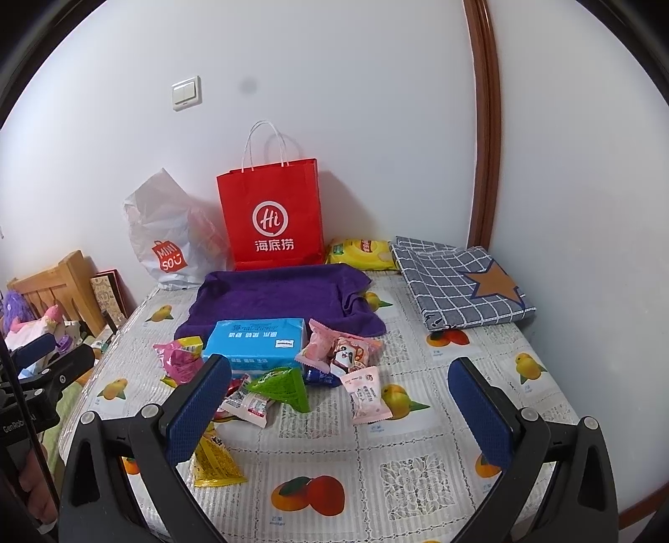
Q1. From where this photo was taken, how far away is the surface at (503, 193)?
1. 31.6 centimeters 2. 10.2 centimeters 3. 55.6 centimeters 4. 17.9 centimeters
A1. 3

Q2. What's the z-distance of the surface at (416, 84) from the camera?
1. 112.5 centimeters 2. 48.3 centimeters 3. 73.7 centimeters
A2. 2

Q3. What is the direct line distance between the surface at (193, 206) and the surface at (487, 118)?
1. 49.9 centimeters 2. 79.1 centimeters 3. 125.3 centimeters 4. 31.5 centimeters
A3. 2

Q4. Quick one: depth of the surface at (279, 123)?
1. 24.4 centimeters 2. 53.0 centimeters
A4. 2

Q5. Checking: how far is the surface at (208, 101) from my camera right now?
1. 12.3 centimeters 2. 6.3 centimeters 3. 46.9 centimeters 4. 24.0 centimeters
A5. 3

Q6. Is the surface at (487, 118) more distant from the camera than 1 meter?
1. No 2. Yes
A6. 1

